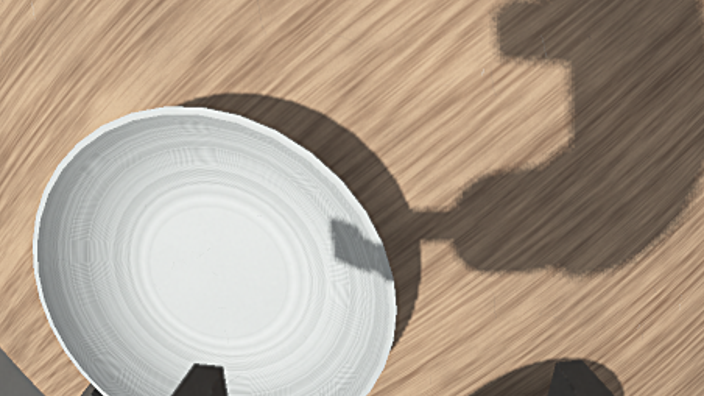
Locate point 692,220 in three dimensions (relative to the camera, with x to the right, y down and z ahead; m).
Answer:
(0.210, 0.016, 0.227)

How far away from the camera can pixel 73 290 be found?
0.705 ft

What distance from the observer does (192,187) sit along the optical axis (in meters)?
0.219

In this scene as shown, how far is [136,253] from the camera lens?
0.754 feet

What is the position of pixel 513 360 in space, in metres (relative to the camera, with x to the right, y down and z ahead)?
(0.097, 0.099, 0.252)

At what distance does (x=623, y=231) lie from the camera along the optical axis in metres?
0.229

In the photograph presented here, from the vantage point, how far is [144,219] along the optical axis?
0.224m

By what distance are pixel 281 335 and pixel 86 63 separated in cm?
18.1

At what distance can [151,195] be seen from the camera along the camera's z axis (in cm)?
21.9

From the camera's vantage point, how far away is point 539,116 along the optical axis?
21.2 cm

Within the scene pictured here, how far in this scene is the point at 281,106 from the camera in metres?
0.212
